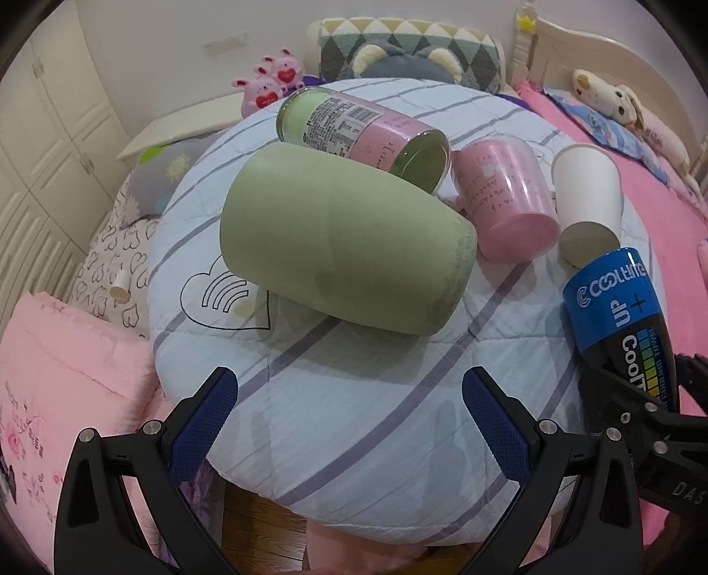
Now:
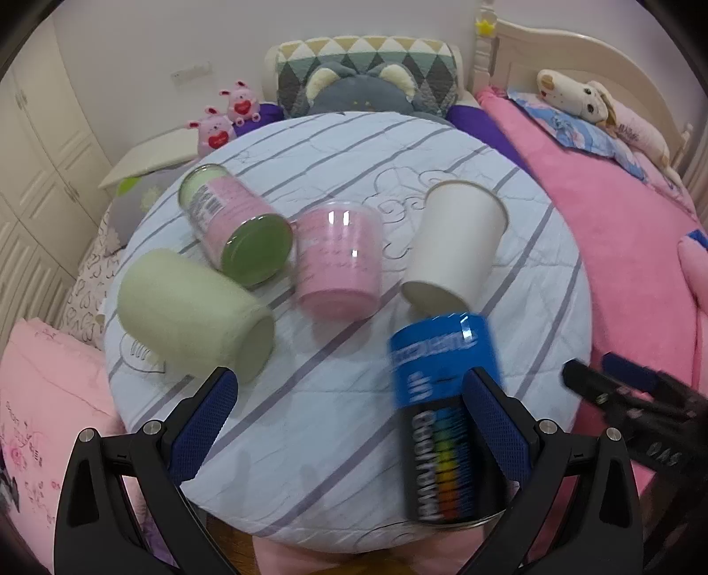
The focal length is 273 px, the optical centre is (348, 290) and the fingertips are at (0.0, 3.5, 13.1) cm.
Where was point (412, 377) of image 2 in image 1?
[613, 304]
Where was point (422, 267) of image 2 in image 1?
[584, 211]
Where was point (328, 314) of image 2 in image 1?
[512, 247]
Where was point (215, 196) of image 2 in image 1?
[359, 106]
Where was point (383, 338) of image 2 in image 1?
[547, 282]
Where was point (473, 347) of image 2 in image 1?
[645, 276]
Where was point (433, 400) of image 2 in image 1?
[633, 323]
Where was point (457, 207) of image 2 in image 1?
[596, 165]
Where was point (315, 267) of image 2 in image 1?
[512, 191]
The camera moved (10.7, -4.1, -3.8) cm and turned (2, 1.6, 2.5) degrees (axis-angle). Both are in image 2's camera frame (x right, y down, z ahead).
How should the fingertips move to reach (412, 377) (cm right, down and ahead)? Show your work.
Same point in image 1: (613, 304)
Lens distortion: too large to triangulate
Depth by eye ≈ 12.7 cm
Right of the camera ≈ 3.1 cm
Down from the camera ≈ 4.3 cm
Offset = (right, down, depth) − fingertips = (3.1, 4.3, 12.7) − (0.0, 3.5, 13.1) = (3.1, 0.8, -0.4) cm
Would closing now pinch that exact spot? maybe
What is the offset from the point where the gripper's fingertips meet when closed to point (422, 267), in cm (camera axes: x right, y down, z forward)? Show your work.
Same point in image 1: (584, 211)
Lens distortion: too large to triangulate
Depth by eye ≈ 16.6 cm
Right of the camera = (x − centre x) × depth / focal length = (422 − 348) × 16.6 / 273 = 4.5 cm
Down from the camera = (y − centre y) × depth / focal length = (267 − 290) × 16.6 / 273 = -1.4 cm
Offset = (right, down, depth) − fingertips = (4.5, -1.4, 16.6) − (0.0, 3.5, 13.1) = (4.5, -4.9, 3.5) cm
Would closing now pinch that exact spot? no
